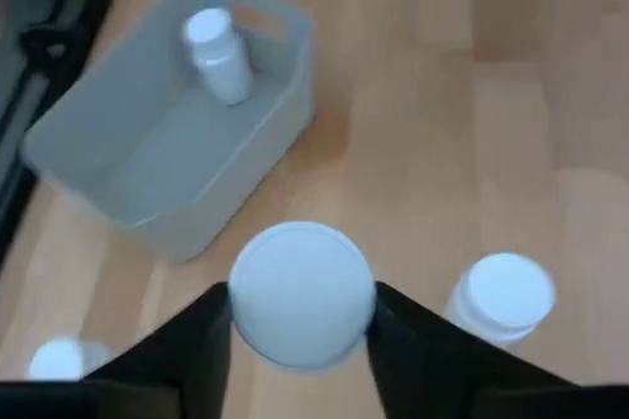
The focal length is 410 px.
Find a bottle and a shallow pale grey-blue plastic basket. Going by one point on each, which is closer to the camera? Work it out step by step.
Bottle: at (213, 42), depth ~ 30.0 cm
Shallow pale grey-blue plastic basket: at (162, 156), depth ~ 36.1 cm
Compare the depths: 30.0 < 36.1
Closer: bottle
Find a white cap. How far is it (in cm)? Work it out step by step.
Pixel: (300, 279)
Edge pixels: (249, 242), (353, 346)
Apparent size = sqrt((353 - 249)**2 + (346 - 242)**2) = 147 px
Physical size ~ 3.4 cm
Depth = focal length * physical size / apparent size = 410 * 3.4 / 147 = 9.5 cm
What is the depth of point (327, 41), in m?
0.368
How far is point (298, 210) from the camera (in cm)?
30.6
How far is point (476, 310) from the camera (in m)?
0.189
